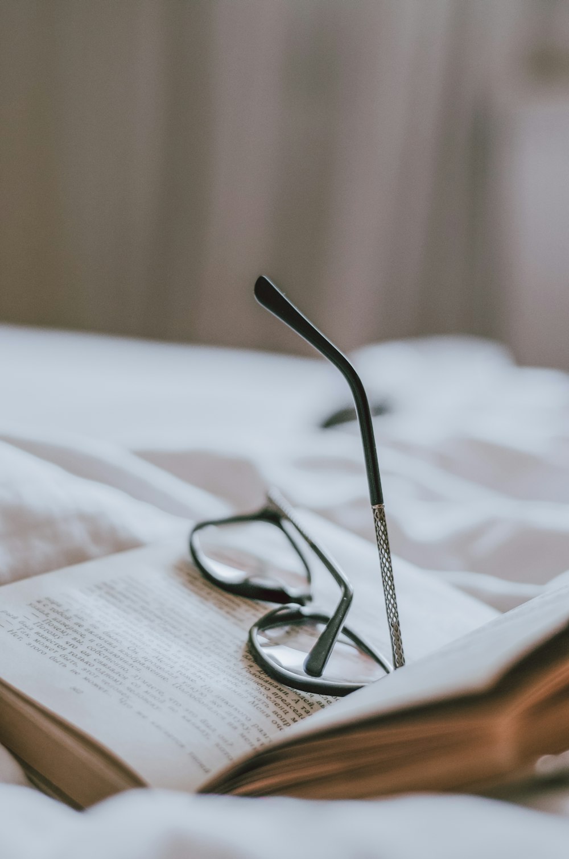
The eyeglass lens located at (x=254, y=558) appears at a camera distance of 0.39 m.
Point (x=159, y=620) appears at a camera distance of 0.32 m.
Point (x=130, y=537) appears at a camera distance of 0.39 m.
